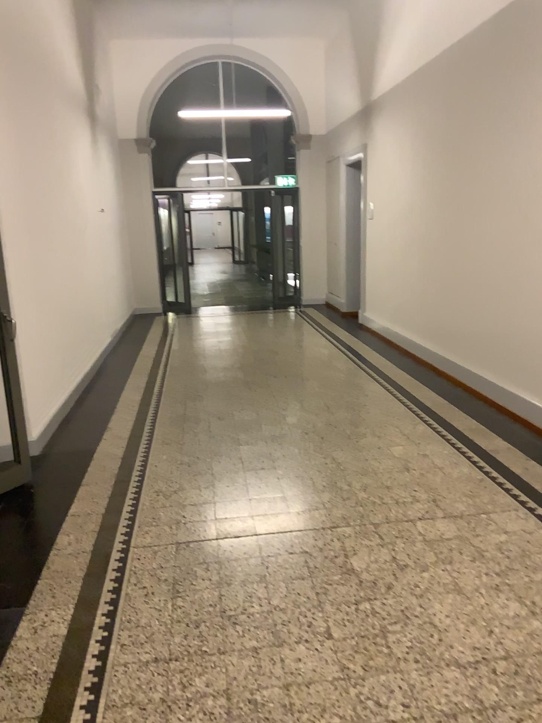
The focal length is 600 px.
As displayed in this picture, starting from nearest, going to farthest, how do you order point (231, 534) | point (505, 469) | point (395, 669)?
point (395, 669) → point (231, 534) → point (505, 469)

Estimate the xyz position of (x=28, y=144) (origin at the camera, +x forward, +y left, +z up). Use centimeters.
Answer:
(431, 174, 151)

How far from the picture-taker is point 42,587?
2.59 metres

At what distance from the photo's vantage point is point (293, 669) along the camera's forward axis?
2.08 meters

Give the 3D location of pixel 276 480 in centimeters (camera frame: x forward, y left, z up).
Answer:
(360, -4, -76)

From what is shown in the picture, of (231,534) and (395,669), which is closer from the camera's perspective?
(395,669)

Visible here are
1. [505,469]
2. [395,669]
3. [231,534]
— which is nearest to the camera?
[395,669]

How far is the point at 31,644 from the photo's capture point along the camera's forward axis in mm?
2232

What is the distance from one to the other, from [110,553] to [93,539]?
0.18m

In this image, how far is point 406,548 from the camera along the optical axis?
9.23 feet

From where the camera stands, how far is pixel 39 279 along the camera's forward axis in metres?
4.44

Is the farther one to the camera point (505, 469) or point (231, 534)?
point (505, 469)

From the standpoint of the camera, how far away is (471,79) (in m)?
4.91

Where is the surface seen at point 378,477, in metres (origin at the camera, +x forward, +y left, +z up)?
(3.59, -0.65, -0.74)

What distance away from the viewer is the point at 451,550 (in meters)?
2.78

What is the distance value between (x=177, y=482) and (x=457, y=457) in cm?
177

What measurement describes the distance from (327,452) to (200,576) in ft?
5.10

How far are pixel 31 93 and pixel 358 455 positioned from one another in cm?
354

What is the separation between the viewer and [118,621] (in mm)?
2373

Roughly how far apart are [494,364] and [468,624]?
9.41 feet

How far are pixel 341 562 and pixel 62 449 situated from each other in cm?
234

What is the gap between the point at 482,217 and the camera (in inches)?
189
